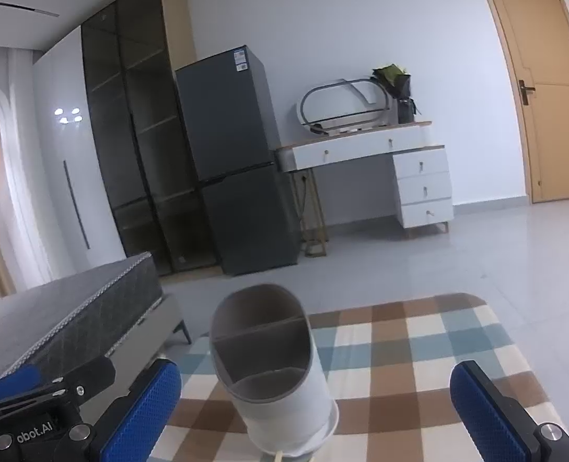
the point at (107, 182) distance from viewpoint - 2.162 meters
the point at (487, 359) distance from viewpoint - 0.356 meters
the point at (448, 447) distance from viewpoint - 0.250 meters
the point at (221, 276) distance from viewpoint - 2.121 meters
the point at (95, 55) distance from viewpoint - 1.916 meters
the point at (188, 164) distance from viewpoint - 2.029 meters
